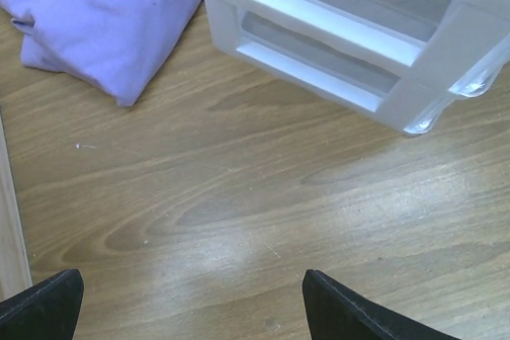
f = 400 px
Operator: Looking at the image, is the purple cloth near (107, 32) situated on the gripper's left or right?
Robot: Left
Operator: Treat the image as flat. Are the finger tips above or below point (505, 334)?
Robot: Above
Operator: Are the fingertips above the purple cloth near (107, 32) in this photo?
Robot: No
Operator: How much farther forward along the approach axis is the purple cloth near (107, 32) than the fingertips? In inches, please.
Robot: 7.9 in
